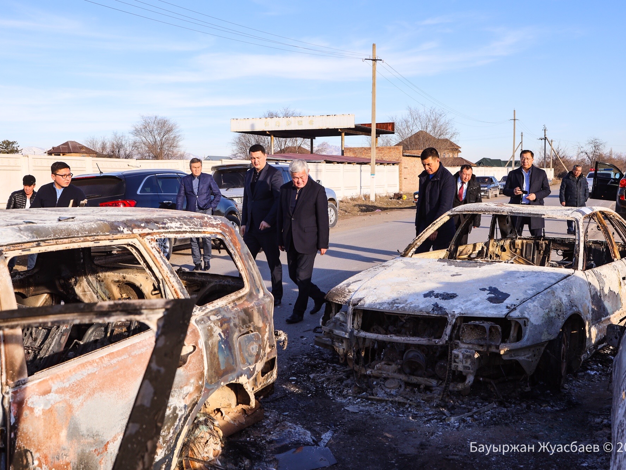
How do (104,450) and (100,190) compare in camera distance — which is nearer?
(104,450)

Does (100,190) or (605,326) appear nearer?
(605,326)

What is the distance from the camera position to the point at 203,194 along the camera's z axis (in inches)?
354

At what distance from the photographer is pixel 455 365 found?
385 centimetres

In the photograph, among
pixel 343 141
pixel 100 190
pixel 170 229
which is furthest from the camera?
pixel 343 141

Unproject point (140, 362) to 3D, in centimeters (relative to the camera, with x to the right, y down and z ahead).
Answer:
(-70, 52, 230)

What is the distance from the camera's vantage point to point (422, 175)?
7.15 metres

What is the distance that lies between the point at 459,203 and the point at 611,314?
5.09 m

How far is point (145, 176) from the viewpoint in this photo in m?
9.59

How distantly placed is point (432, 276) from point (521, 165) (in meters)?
4.48

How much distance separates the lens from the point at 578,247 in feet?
16.0

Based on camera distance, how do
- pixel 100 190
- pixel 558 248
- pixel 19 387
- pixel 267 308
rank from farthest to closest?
pixel 100 190 → pixel 558 248 → pixel 267 308 → pixel 19 387

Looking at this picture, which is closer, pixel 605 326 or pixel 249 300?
pixel 249 300

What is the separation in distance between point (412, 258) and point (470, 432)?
2120 mm

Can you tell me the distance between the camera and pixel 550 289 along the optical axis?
4195 millimetres

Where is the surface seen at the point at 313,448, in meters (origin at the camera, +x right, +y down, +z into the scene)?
(0.00, 1.29, 3.43)

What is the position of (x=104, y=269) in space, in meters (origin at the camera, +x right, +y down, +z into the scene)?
(-1.42, 0.24, 3.85)

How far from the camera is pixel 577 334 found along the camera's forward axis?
441 centimetres

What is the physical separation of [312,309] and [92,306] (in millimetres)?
5237

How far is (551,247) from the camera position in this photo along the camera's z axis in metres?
6.68

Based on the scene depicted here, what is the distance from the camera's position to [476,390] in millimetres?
4162

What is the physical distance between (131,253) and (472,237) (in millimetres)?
11126

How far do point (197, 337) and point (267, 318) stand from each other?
29.5 inches
